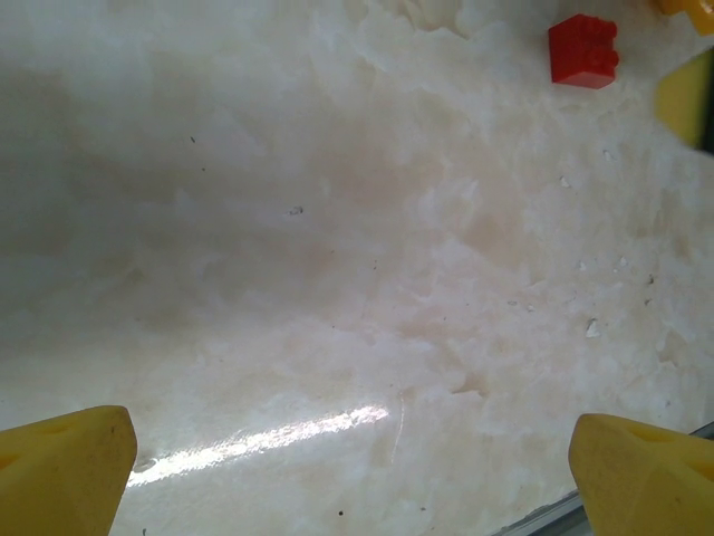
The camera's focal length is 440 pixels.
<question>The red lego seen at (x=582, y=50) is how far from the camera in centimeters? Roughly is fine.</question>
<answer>24 cm.</answer>
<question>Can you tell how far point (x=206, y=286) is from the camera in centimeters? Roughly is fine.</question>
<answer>16 cm.</answer>
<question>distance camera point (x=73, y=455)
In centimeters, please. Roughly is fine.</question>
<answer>7 cm.</answer>
